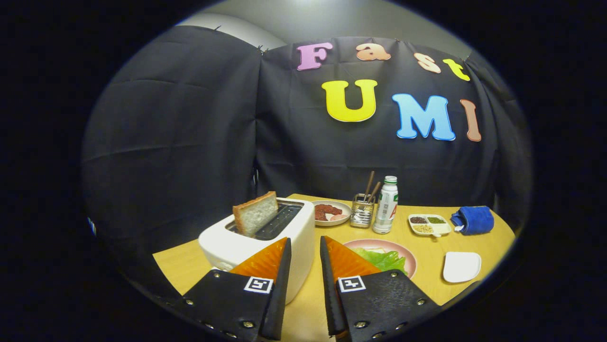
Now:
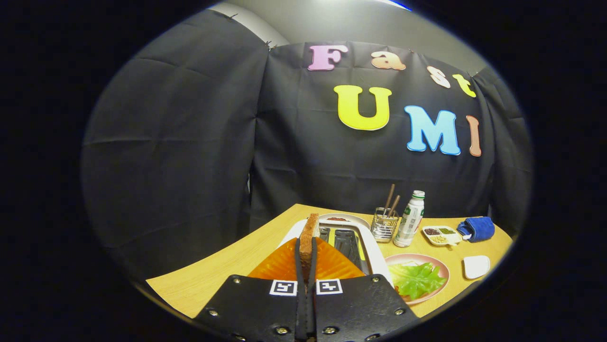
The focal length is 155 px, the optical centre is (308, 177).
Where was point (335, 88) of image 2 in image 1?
[323, 85]
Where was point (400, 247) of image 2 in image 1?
[378, 233]
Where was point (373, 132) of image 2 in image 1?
[361, 123]
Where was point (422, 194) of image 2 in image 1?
[393, 179]
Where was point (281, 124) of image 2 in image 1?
[277, 123]
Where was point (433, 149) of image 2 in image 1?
[425, 135]
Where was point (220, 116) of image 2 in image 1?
[221, 121]
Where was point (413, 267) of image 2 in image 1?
[378, 253]
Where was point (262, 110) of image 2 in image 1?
[260, 112]
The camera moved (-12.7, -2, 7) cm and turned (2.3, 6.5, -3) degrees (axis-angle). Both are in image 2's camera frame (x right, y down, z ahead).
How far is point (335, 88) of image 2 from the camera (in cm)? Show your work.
In image 1: (323, 85)
Lens distortion: too large to triangulate
Depth: about 77.4 cm
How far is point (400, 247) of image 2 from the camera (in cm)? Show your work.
In image 1: (378, 233)
Lens distortion: too large to triangulate
Depth: about 38.0 cm
